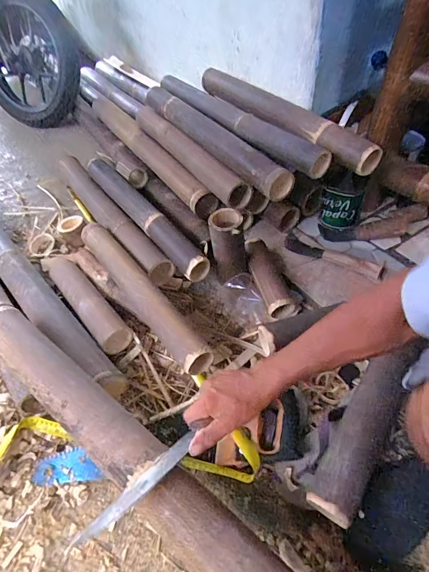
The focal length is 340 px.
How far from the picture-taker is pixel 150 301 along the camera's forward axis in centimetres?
66.7

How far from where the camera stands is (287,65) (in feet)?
2.563

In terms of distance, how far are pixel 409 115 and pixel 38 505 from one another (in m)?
0.998

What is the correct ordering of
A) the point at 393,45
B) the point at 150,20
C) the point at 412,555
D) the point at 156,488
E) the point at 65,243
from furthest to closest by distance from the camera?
the point at 150,20, the point at 65,243, the point at 393,45, the point at 412,555, the point at 156,488

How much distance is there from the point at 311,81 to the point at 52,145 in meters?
0.997

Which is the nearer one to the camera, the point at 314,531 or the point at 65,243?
the point at 314,531

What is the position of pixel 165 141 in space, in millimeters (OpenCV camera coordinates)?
(-136, -401, 937)

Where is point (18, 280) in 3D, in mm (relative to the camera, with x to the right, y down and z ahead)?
(-453, -14, 779)

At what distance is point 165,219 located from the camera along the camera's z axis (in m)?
0.817

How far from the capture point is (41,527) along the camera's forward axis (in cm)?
53.6

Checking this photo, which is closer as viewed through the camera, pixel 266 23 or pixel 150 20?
pixel 266 23

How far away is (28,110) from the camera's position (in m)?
1.317

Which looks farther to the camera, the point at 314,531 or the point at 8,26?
the point at 8,26

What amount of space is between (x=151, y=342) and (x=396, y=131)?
2.373 feet

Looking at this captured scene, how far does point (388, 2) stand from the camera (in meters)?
0.550

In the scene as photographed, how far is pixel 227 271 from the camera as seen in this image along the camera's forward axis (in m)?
0.738

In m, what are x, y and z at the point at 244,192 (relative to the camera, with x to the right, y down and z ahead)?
(0.068, -0.211, 0.761)

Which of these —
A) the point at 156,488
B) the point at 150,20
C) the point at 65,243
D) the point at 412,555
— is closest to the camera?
the point at 156,488

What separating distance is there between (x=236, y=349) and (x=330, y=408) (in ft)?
0.675

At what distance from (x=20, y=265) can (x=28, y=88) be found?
0.959 metres

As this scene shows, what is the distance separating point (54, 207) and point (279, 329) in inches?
32.58

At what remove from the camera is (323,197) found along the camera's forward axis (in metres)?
0.797

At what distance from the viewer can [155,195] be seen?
0.959 m
